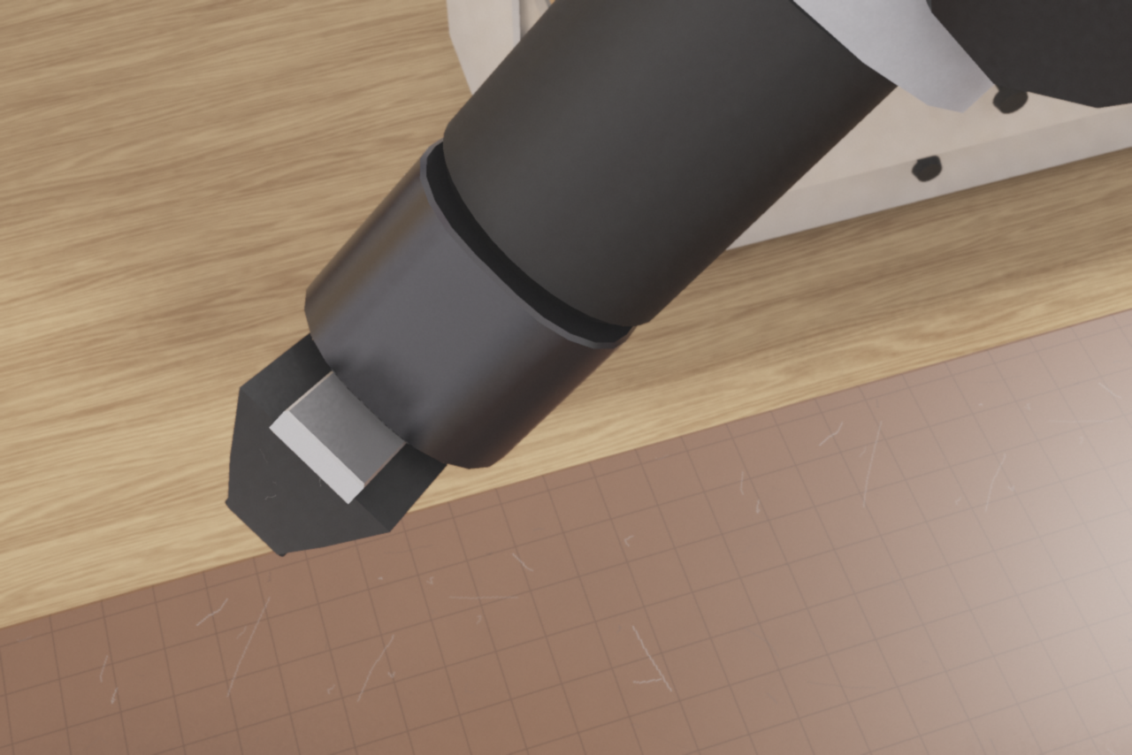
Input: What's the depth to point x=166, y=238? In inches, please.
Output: 56.8 inches
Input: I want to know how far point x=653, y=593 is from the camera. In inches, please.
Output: 19.8 inches
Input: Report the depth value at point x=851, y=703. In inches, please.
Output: 19.1 inches
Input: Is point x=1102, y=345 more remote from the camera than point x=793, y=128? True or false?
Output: true
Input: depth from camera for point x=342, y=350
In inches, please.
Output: 11.7 inches
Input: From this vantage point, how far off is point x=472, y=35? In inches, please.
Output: 56.8 inches
